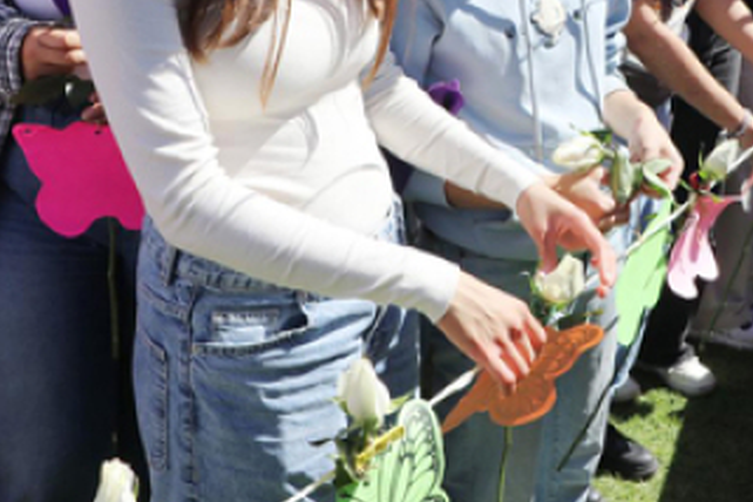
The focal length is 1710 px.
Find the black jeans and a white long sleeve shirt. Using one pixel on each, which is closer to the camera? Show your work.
Black jeans: at (690, 146), depth ~ 315.9 cm
White long sleeve shirt: at (249, 144), depth ~ 182.3 cm
Compare the depths: 182.3 < 315.9
Closer: white long sleeve shirt
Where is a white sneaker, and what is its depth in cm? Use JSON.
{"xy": [744, 336], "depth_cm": 352.4}
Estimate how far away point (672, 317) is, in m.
3.29
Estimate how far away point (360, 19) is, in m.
1.90
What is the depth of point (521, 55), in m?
2.18
